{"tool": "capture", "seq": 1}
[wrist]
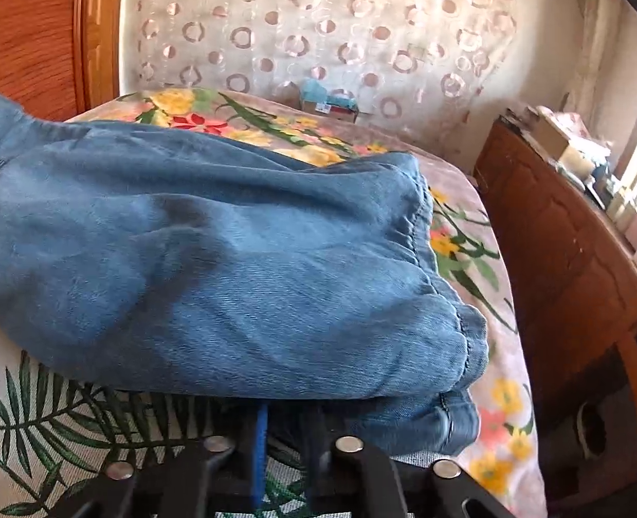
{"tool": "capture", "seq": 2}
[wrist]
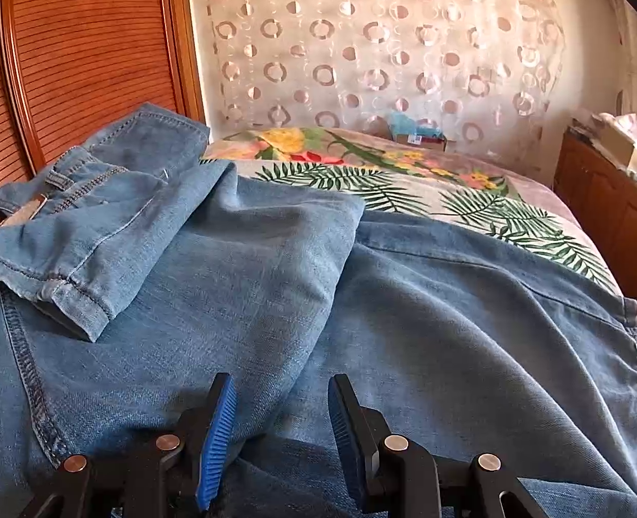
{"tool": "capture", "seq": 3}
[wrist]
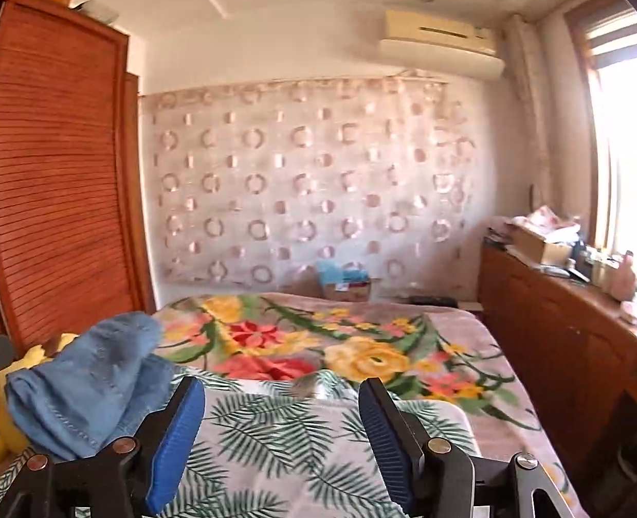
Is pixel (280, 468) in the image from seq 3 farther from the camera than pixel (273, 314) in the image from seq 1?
Yes
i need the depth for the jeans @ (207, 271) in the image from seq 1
9.6 cm
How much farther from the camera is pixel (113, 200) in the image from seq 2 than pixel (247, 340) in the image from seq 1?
13.3 cm
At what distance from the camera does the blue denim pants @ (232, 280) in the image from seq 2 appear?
16.3 cm
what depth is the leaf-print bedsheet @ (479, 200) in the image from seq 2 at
31.5 cm
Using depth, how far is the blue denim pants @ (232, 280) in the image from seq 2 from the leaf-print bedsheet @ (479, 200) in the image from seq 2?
27.8 cm
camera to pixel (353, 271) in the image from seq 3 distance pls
218.8 cm
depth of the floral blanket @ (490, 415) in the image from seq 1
42.5 cm
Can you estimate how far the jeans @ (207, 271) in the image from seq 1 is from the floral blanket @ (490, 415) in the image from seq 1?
52.0 cm
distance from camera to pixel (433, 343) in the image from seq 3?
128.5 cm
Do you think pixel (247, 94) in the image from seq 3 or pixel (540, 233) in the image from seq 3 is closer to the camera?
Pixel (540, 233) in the image from seq 3
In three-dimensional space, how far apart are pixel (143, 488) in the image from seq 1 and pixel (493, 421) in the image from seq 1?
53.2 cm
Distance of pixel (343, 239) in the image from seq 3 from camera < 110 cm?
No
